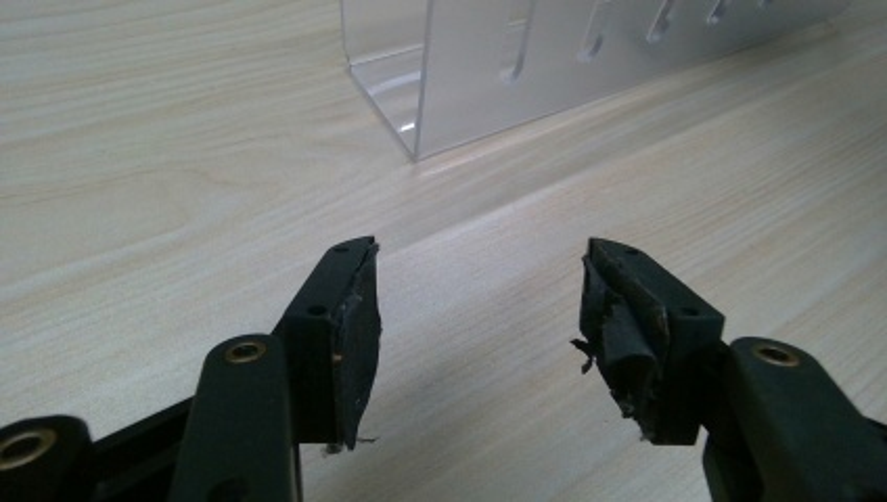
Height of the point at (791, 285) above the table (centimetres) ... 0.0
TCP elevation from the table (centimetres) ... 3.4
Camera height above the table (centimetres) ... 13.2
